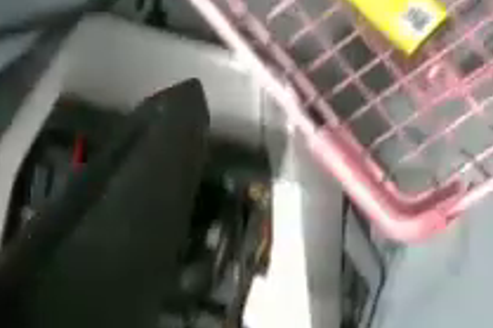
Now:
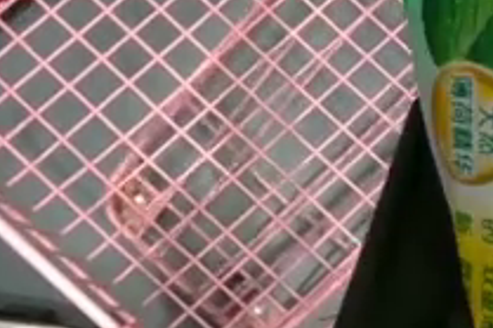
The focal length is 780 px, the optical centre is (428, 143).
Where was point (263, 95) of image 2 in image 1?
out of view
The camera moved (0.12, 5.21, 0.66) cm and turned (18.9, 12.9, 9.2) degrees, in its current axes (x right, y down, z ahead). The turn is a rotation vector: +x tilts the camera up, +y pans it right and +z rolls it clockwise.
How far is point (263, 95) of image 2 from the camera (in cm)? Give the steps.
In image 1: out of view, so can't triangulate
Depth by eye ≈ 110.6 cm
